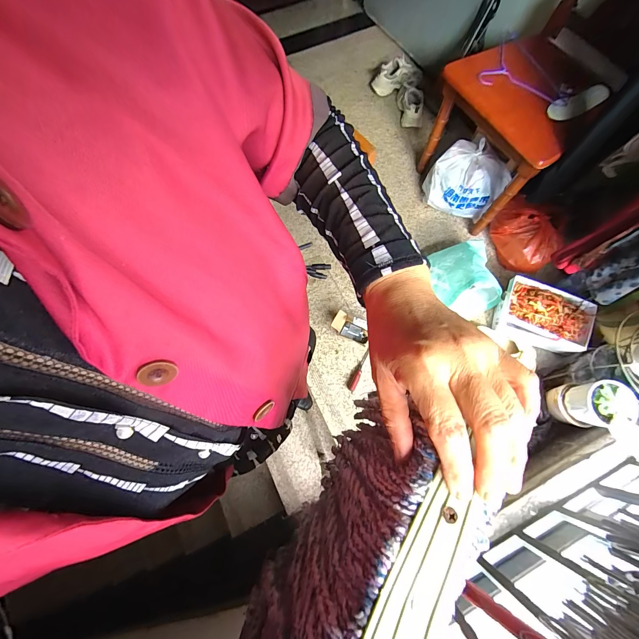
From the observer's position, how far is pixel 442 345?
0.18 m

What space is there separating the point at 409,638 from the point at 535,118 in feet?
4.13

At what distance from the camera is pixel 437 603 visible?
0.17 metres

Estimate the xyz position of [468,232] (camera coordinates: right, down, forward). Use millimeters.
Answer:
(627, -363, 1270)

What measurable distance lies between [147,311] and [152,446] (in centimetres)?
8.8

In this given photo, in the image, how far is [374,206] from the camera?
0.25 m

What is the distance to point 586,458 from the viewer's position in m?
0.83

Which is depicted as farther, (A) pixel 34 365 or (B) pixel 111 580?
(B) pixel 111 580

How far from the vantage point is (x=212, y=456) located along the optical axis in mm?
223

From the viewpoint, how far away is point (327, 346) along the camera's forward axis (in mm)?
1138

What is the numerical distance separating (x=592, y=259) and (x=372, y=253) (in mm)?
933

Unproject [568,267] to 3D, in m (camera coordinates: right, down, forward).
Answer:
(0.736, -0.154, 0.894)

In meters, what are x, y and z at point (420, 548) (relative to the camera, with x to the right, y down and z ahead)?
(0.058, 0.131, 0.172)

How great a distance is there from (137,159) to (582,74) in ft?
4.95

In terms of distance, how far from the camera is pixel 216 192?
0.580 feet

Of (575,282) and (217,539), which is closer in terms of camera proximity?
(575,282)

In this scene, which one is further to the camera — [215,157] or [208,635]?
[208,635]

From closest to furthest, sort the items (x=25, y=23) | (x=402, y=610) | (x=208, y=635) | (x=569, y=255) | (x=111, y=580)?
(x=25, y=23)
(x=402, y=610)
(x=569, y=255)
(x=208, y=635)
(x=111, y=580)

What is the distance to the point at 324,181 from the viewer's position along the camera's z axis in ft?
0.88

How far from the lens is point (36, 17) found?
11.3 centimetres

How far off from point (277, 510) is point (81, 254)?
130.5 centimetres

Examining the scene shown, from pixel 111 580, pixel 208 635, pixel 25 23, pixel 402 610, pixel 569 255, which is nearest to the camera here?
pixel 25 23

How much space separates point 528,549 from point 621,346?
67.6 cm
